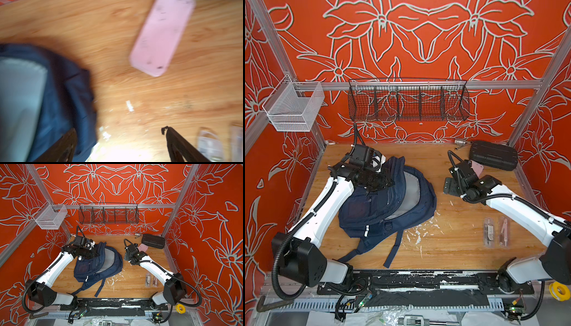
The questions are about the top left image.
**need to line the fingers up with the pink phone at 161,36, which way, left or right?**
My answer: right.

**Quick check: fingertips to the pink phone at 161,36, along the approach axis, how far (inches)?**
That'd be 7.4 in.

